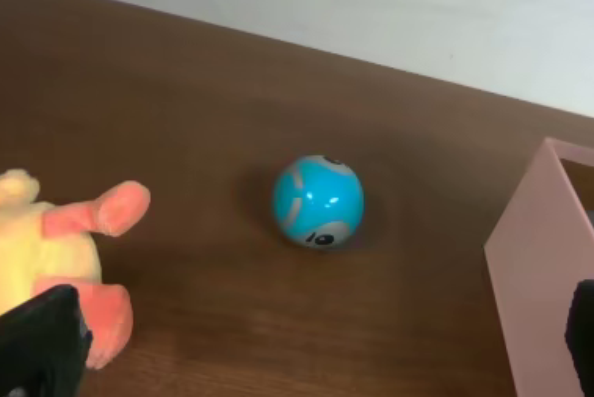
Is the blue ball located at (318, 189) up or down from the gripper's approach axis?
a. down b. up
a. down
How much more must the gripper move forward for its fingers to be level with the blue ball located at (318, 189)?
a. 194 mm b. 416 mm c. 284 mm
a. 194 mm
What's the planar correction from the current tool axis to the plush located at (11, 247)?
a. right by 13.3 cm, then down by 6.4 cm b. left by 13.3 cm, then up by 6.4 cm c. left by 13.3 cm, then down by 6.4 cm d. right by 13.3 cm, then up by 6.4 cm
c. left by 13.3 cm, then down by 6.4 cm
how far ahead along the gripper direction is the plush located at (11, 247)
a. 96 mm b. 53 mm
a. 96 mm
